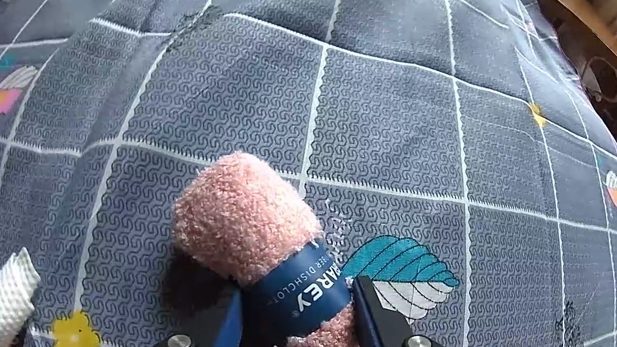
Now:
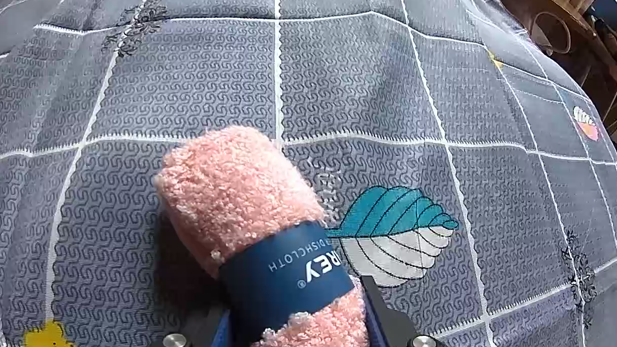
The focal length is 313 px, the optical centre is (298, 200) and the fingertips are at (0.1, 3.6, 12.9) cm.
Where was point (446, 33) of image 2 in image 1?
[494, 85]
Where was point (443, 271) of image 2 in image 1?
[434, 324]
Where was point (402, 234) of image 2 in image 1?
[401, 283]
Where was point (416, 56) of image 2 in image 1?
[457, 107]
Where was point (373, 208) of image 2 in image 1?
[378, 255]
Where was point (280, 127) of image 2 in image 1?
[307, 162]
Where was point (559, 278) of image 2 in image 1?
out of view
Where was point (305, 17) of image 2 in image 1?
[352, 49]
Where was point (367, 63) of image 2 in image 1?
[397, 119]
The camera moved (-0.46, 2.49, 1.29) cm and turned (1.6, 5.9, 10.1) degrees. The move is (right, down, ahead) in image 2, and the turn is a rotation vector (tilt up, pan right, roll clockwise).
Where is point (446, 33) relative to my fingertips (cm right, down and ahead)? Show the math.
Match in image 1: (494, 85)
Lens distortion: too large to triangulate
Depth ≈ 22.5 cm
Right of the camera ≈ 13.1 cm
Down from the camera ≈ -14.7 cm
Offset = (right, down, depth) − fingertips = (13.1, -14.7, 22.5) − (0.1, 3.6, 12.9) = (13.0, -18.3, 9.6) cm
If I closed now, would that point be between the fingertips? no
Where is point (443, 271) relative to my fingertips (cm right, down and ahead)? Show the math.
Match in image 1: (434, 324)
Lens distortion: too large to triangulate
Depth ≈ 14.3 cm
Right of the camera ≈ 7.3 cm
Down from the camera ≈ 3.6 cm
Offset = (right, down, depth) − fingertips = (7.3, 3.6, 14.3) − (0.1, 3.6, 12.9) = (7.2, 0.0, 1.4) cm
If I closed now, would that point be between the fingertips? no
